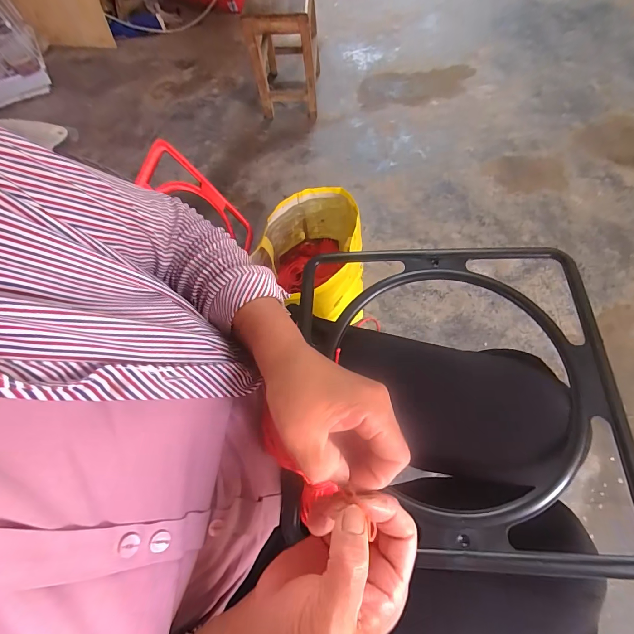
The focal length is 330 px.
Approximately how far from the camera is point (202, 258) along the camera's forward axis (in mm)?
326

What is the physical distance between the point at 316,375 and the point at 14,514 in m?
0.173

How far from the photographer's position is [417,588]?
0.282 metres

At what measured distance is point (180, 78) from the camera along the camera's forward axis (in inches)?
54.34

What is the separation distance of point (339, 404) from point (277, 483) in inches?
6.07

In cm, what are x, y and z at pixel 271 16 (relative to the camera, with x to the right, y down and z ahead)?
(-12.2, -84.1, 93.1)

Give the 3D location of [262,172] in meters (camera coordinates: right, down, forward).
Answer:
(-0.169, -0.462, 1.073)

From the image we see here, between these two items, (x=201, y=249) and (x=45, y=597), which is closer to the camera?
(x=45, y=597)

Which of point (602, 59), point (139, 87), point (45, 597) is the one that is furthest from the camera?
point (139, 87)

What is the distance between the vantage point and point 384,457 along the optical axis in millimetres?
223

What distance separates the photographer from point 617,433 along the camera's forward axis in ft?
0.978

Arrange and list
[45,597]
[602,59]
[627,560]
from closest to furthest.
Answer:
[45,597] → [627,560] → [602,59]

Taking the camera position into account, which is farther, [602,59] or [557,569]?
[602,59]

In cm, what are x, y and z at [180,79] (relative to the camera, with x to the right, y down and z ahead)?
(-54.3, -95.9, 137.4)

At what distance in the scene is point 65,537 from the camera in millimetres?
194

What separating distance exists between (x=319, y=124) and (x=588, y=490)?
1.251 m

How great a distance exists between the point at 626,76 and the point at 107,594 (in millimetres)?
1743

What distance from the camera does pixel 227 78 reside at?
1.292m

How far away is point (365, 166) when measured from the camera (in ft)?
3.435

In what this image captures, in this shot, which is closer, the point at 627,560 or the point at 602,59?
the point at 627,560

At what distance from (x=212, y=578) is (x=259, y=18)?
4.171 ft

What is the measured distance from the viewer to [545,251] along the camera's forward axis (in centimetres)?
37.1

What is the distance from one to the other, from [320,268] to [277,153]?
577mm
